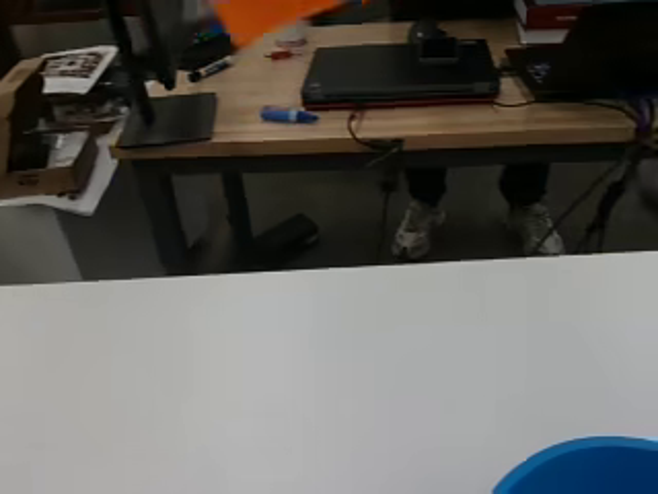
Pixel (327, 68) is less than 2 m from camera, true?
Yes

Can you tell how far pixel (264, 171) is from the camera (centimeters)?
It's roughly 115.1 cm from the lens.

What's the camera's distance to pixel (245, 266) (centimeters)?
Close to 197.3 cm.

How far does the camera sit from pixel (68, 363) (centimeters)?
Somewhere near 56.0 cm.

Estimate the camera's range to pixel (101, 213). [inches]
Depth: 62.2 in.

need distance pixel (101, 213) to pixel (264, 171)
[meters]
roughly 0.626 m

